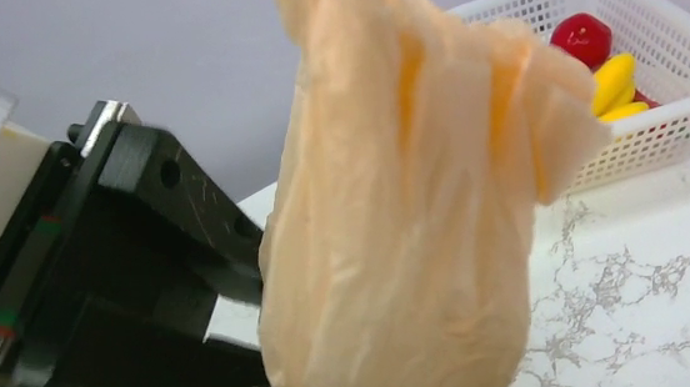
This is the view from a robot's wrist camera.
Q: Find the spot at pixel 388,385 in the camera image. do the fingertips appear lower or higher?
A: higher
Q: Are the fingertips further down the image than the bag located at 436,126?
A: yes
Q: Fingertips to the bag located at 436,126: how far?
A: 0.081 m
